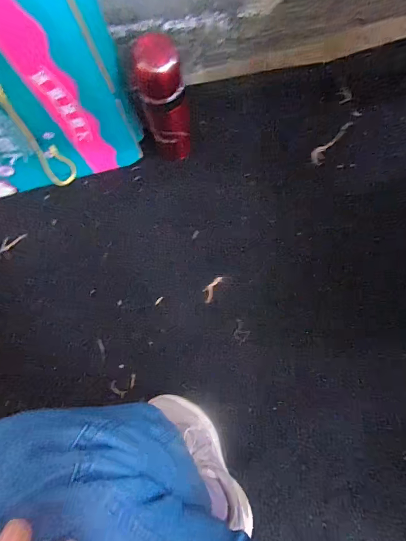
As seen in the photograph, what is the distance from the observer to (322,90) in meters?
0.609

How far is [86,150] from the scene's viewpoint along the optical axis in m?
0.583

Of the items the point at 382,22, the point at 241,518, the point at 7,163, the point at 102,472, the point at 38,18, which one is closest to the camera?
the point at 102,472

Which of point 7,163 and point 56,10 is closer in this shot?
point 56,10

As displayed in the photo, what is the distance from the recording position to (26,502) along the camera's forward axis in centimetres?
17.7

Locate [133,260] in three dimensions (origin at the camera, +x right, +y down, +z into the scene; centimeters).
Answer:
(-13.0, -1.9, 63.4)

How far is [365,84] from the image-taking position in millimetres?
606

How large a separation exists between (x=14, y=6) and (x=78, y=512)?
1.453ft

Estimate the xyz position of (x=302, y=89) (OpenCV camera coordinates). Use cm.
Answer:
(17.9, -32.5, 60.9)

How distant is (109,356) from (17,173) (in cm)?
36.1

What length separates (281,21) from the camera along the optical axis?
57.8 centimetres

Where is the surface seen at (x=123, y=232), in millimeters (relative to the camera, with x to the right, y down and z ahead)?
(-149, -71, 636)

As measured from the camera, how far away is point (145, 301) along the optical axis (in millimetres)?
629

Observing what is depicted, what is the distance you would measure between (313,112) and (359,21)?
0.183 meters

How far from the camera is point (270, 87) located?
60.7 centimetres

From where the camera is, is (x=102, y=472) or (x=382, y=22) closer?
(x=102, y=472)

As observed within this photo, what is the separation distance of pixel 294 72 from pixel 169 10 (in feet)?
0.768

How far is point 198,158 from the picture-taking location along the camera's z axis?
636 mm

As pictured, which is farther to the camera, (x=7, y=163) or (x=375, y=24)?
(x=375, y=24)

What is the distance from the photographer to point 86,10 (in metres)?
0.392

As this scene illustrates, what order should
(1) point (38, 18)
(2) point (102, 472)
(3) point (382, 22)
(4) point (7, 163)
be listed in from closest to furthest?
(2) point (102, 472)
(1) point (38, 18)
(4) point (7, 163)
(3) point (382, 22)

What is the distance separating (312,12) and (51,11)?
17.48 inches
